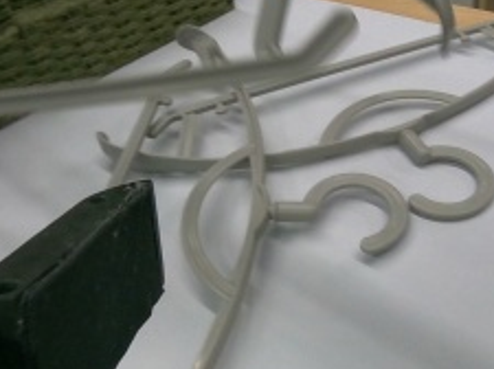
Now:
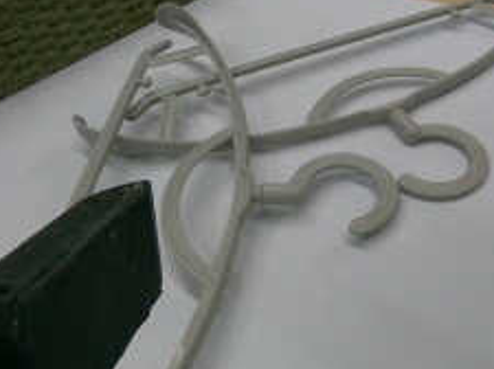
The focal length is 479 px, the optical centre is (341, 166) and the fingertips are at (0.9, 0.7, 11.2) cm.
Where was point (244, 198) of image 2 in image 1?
[260, 215]
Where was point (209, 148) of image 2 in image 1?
[227, 165]
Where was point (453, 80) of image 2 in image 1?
[462, 103]
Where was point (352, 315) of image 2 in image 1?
[363, 330]
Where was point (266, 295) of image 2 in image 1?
[281, 309]
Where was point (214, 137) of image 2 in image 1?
[232, 155]
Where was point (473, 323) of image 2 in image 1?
[479, 339]
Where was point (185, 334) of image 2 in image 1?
[203, 346]
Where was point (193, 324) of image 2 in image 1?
[211, 336]
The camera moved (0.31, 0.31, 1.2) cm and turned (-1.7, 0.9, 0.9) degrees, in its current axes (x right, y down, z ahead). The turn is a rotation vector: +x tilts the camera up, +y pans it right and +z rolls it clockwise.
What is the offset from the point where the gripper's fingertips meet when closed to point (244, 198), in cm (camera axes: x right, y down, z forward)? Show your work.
Same point in image 1: (260, 215)
Lens distortion: small, but there's too little parallax to triangulate reliably
Depth ≈ 27.5 cm
Right of the camera = (x - centre x) * depth / focal length = (244 - 341) * 27.5 / 479 = -5.6 cm
Down from the camera = (y - centre y) * depth / focal length = (198 - 166) * 27.5 / 479 = 1.8 cm
From the fingertips = (right, down, depth) - fingertips = (-5.6, 1.8, 27.5) - (0.9, 0.7, 11.2) = (-6.5, 1.1, 16.3) cm
Between the fingers? no
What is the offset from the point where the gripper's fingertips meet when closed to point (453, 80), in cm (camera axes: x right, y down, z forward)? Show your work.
Same point in image 1: (462, 103)
Lens distortion: small
With the camera's turn undone = (462, 103) rotated by (1.7, -0.9, -0.9) degrees = (453, 87)
Parallax in y = 87 - 80 = 7 px, too small to triangulate
Depth ≈ 35.5 cm
Right of the camera = (x - centre x) * depth / focal length = (453 - 341) * 35.5 / 479 = 8.3 cm
Down from the camera = (y - centre y) * depth / focal length = (80 - 166) * 35.5 / 479 = -6.4 cm
From the fingertips = (right, down, depth) - fingertips = (8.3, -6.4, 35.5) - (0.9, 0.7, 11.2) = (7.4, -7.1, 24.3) cm
Between the fingers? no
